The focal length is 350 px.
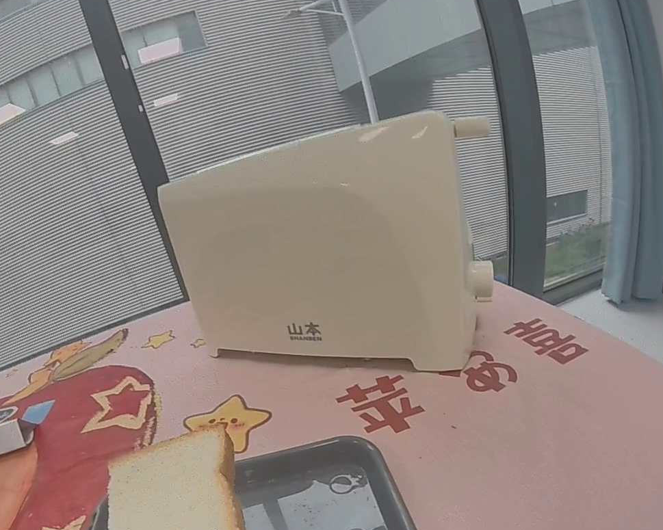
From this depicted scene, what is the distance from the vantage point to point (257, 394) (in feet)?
0.811

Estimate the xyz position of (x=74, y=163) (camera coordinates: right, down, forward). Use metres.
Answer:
(-0.793, -0.381, 0.980)

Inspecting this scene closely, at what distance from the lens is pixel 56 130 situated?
93.7cm

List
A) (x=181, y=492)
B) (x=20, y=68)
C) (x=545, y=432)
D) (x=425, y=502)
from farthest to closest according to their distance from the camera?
(x=20, y=68) → (x=545, y=432) → (x=425, y=502) → (x=181, y=492)

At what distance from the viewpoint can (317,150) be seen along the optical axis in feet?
0.734

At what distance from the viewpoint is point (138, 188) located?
1.077 metres

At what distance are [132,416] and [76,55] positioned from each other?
4.022ft

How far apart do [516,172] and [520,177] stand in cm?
2.4

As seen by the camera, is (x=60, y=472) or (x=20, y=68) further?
(x=20, y=68)

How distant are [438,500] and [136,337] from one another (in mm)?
394

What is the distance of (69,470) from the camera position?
0.180 metres

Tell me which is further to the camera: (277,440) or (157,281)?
(157,281)

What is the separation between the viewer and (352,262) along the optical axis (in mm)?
238

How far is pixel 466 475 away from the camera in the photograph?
6.23 inches

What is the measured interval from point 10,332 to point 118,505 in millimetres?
1409

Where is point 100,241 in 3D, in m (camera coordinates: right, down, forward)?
(-0.757, -0.114, 1.057)

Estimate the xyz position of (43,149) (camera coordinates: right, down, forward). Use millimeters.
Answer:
(-883, -440, 930)

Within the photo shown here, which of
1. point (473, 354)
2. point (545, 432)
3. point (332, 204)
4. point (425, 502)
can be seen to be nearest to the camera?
point (425, 502)

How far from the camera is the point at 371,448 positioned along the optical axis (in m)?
0.168

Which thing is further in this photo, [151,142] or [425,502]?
[151,142]

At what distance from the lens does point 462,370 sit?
0.797 ft

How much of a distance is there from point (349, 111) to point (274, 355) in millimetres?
1144

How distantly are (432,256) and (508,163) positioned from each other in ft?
5.226
